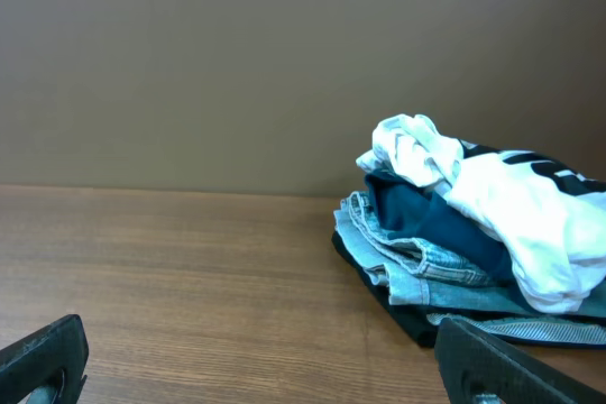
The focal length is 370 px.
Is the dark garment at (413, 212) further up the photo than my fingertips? yes
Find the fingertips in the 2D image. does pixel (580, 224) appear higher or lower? higher
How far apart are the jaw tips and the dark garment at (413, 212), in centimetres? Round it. ~32 cm
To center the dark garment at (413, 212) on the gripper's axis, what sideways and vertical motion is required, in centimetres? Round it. 15 cm right / 10 cm down
